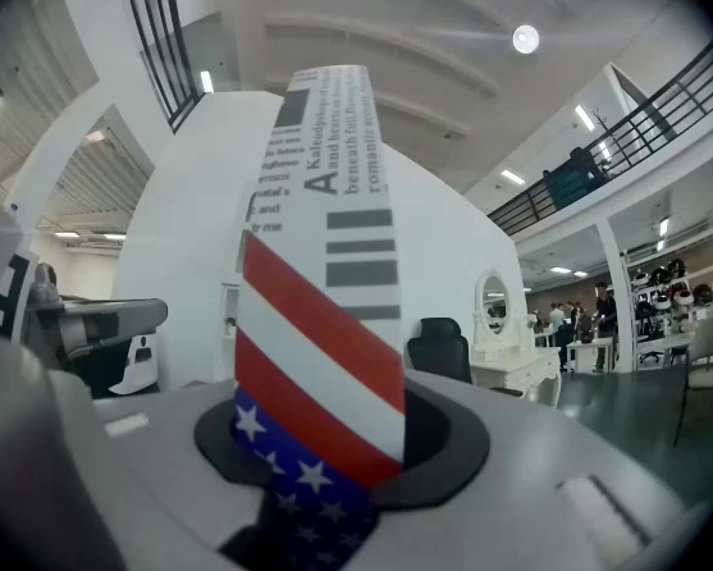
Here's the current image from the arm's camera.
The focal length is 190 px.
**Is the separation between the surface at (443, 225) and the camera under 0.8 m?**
no

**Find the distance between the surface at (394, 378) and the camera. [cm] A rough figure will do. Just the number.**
6

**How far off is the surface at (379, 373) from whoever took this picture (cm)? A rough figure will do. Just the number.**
6

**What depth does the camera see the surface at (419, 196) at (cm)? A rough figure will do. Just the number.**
173

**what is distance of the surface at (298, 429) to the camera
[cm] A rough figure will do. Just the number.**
6

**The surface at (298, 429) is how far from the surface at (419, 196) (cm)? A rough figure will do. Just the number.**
200

